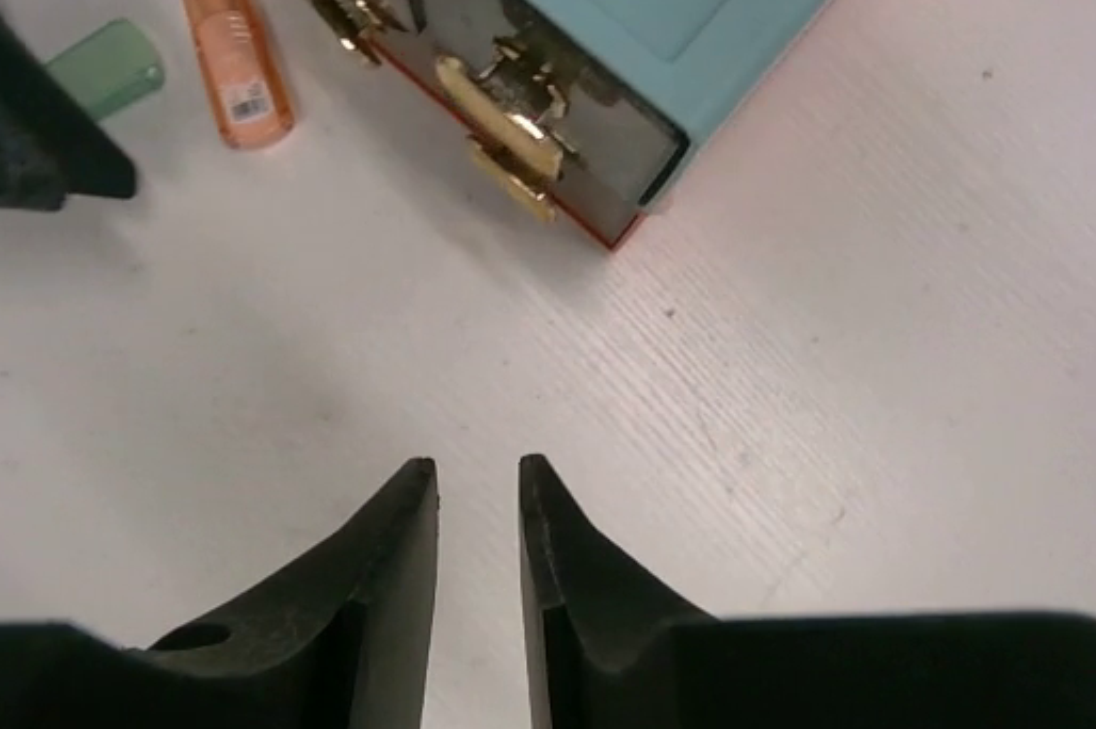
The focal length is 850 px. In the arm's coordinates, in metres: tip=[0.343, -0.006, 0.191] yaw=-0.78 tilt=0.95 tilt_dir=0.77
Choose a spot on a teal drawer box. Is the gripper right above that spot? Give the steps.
Teal drawer box: pixel (591, 5)
Going straight down, the gripper lands at: (485, 454)
Error right in the image ≈ 0.025 m
Error up in the image ≈ 0.095 m
Image right, in the arm's axes = (cos(yaw), sin(yaw)) = (cos(-0.78), sin(-0.78)) = (0.711, -0.703)
Image up, in the arm's axes = (-sin(yaw), cos(yaw)) = (0.703, 0.711)
Move = error right × image right + error up × image up = 0.025 × (0.711, -0.703) + 0.095 × (0.703, 0.711) = (0.085, 0.050) m
New position = tip + move = (0.343, -0.006) + (0.085, 0.050) = (0.428, 0.044) m
Length of the move = √(0.085² + 0.050²) = 0.099 m
Lined up (within 0.02 m)? 0.099 ≥ 0.02, so no
